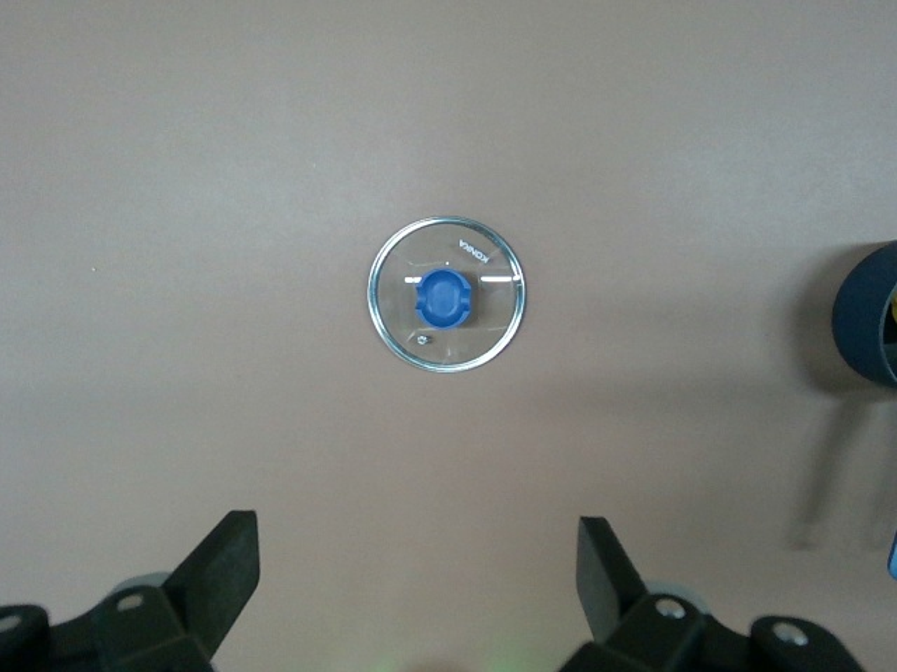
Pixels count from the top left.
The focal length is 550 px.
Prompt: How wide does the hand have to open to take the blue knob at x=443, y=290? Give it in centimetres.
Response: About 5 cm

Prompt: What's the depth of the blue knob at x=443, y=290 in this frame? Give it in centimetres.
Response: About 55 cm

